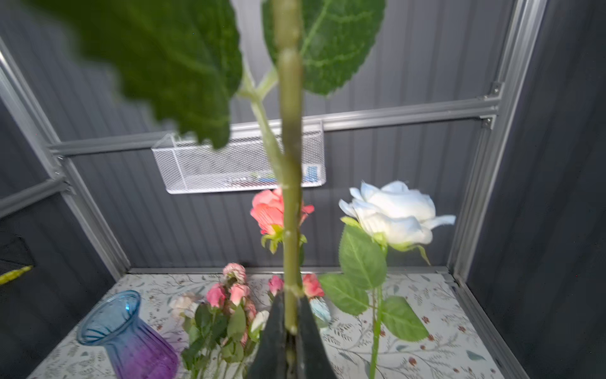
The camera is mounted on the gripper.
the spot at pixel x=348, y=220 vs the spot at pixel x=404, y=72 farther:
The spot at pixel x=404, y=72.
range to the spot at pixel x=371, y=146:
547 mm.
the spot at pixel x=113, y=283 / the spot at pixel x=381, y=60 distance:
1140 mm.
